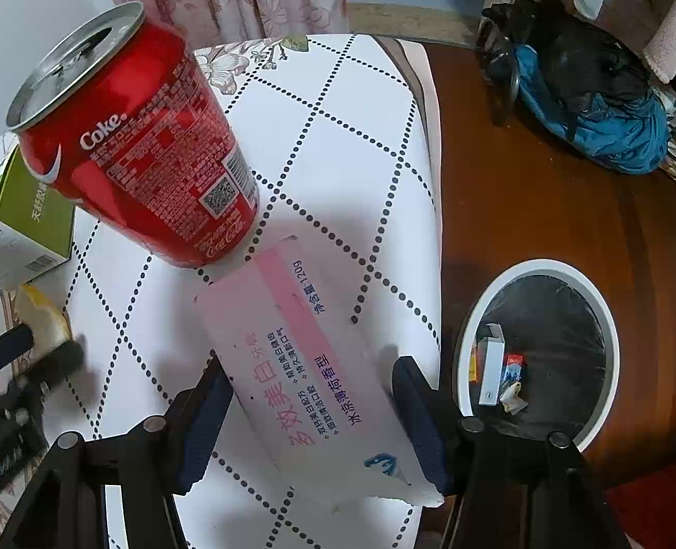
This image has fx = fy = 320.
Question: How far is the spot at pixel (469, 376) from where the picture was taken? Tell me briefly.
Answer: Somewhere near 46.7 cm.

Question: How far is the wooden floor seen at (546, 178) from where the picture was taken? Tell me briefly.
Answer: Somewhere near 64.3 cm.

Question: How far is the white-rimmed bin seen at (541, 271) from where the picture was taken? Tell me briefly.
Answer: Somewhere near 31.4 cm.

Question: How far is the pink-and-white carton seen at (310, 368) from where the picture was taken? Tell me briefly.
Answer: Somewhere near 9.9 cm.

